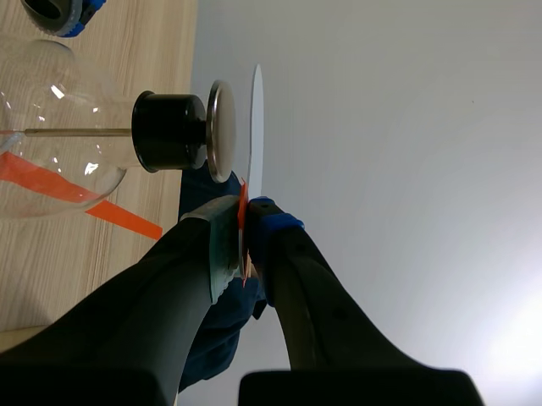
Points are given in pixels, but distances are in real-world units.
The direct distance between the spot at pixel 113,73 and the spot at pixel 40,237 works out to 189 millimetres.
Seen from the camera, the spot at pixel 491,337 lies at a depth of 1362 millimetres.
The range offset of the spot at pixel 40,237 beyond the spot at pixel 121,111 is 101 millimetres.
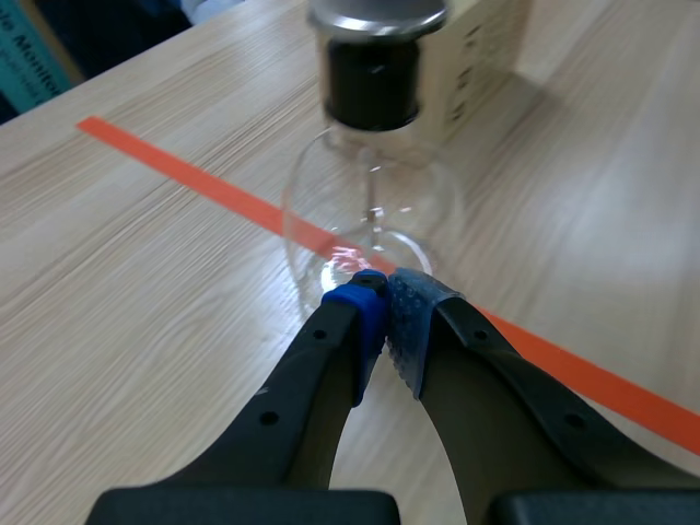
The direct distance between the spot at pixel 73,125 and the spot at pixel 651,446 works out to 481 millimetres.
Seen from the camera, the spot at pixel 476,141 lies at a depth of 344 millimetres.
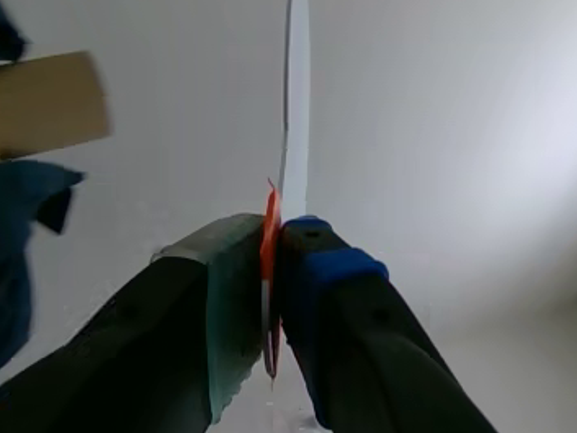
The direct distance between the spot at pixel 157,232 and the spot at pixel 143,209 works out to 99 millimetres.
Seen from the camera, the spot at pixel 244,95 lies at a depth of 1230 millimetres.
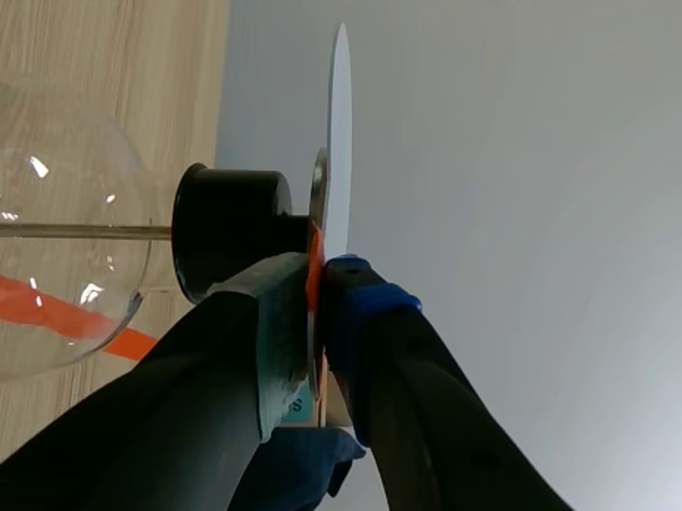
The direct distance between the spot at pixel 37,134 and the spot at pixel 554,21 works out to 661 millimetres.
Seen from the camera, the spot at pixel 510,39 lies at a depth of 740 millimetres.
